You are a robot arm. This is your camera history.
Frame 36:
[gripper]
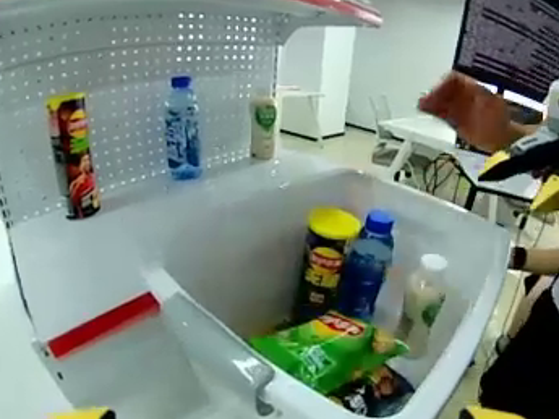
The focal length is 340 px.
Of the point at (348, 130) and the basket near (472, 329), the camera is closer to the basket near (472, 329).
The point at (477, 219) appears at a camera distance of 44.6 centimetres.
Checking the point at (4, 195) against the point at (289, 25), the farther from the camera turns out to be the point at (289, 25).
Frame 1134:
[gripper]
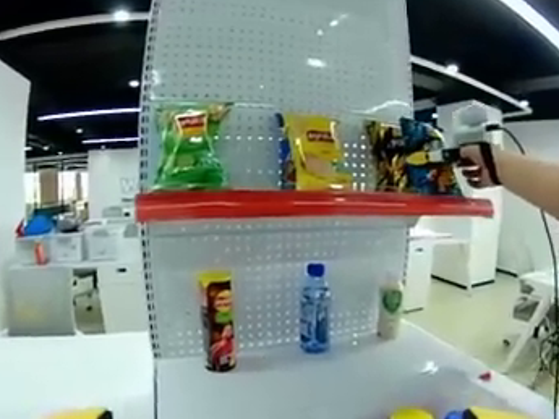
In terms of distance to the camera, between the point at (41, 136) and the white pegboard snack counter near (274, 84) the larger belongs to the point at (41, 136).
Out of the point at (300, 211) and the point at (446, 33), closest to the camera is the point at (300, 211).
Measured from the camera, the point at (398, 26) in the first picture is 430.7 centimetres away.
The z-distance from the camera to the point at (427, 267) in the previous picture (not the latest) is 42.5 centimetres.
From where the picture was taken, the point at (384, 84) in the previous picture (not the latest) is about 470.3 centimetres away.
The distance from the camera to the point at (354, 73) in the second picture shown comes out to 83.4 centimetres.
